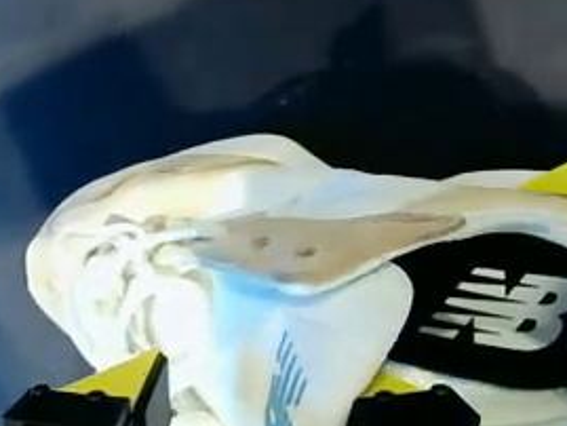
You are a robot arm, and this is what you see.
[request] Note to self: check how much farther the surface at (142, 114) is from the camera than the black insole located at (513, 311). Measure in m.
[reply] 0.079 m
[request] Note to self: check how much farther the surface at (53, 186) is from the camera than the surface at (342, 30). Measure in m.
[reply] 0.061 m
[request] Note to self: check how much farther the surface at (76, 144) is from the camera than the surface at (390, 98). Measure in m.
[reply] 0.051 m
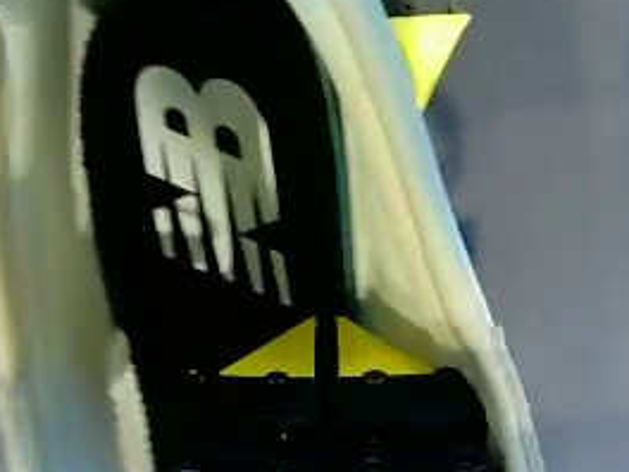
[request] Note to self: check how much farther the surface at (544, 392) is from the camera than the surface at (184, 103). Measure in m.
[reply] 0.070 m
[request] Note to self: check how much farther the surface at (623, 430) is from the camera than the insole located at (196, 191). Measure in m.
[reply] 0.075 m
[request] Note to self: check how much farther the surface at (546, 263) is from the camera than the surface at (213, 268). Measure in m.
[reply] 0.048 m
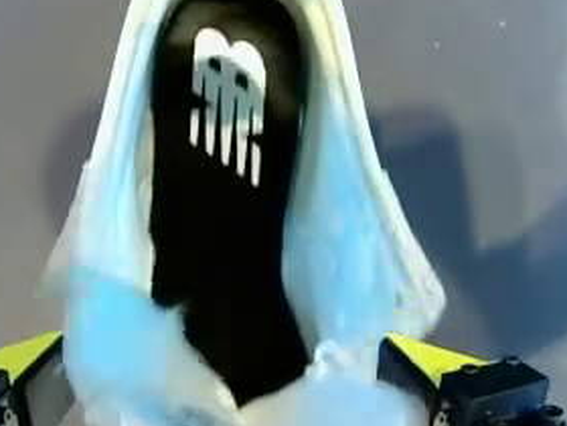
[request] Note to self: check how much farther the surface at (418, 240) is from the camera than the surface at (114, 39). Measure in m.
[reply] 0.034 m
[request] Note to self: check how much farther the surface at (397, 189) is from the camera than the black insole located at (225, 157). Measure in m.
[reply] 0.051 m
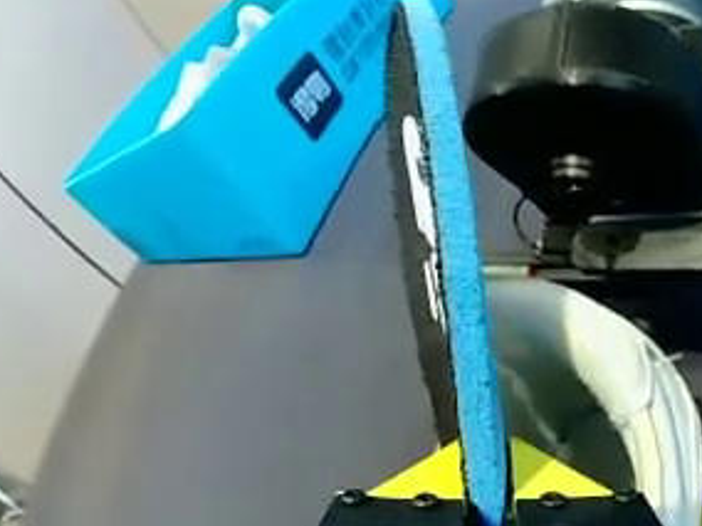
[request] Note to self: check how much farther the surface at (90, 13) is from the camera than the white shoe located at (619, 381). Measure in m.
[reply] 1.436 m
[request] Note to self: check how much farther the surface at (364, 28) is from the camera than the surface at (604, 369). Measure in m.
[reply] 0.330 m
